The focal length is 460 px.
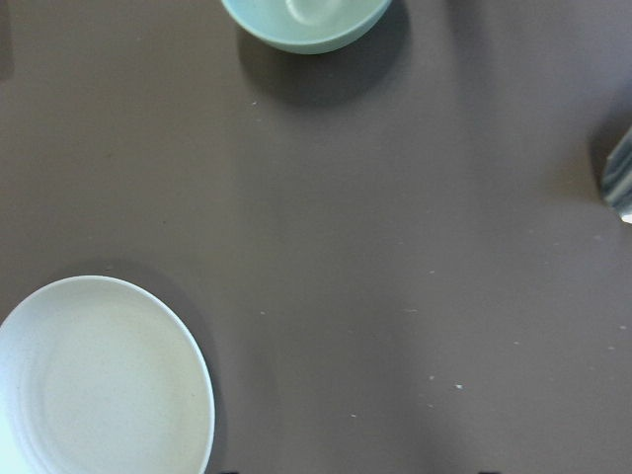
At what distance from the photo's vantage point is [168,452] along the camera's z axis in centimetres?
36.0

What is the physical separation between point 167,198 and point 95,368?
0.152 m

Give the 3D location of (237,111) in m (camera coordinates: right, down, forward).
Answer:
(-0.063, -0.099, 0.363)

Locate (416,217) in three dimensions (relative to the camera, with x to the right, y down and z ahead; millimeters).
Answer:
(73, -13, 336)

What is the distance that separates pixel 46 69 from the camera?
39.3 cm

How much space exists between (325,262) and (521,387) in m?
0.164

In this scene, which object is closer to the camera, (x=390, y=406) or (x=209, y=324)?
(x=390, y=406)

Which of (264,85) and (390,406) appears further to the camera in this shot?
(264,85)

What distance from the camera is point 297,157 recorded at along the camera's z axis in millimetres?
353

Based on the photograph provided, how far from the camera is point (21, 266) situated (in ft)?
1.287

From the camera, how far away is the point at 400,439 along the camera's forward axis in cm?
33.1

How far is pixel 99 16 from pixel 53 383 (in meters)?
0.312

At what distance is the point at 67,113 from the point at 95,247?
0.118m

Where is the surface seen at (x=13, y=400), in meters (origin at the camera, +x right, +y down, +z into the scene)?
(-0.253, 0.138, 0.379)

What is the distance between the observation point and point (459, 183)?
33.1cm

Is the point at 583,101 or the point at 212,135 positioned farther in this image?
the point at 212,135

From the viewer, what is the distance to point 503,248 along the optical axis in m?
0.324

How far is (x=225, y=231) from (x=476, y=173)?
194mm

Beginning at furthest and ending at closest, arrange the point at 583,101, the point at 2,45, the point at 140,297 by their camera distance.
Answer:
the point at 2,45, the point at 140,297, the point at 583,101

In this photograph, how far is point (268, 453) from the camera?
34.7 centimetres

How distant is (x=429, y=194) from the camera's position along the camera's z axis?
1.098ft

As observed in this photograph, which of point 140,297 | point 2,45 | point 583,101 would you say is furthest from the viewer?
point 2,45

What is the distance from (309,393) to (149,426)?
134mm
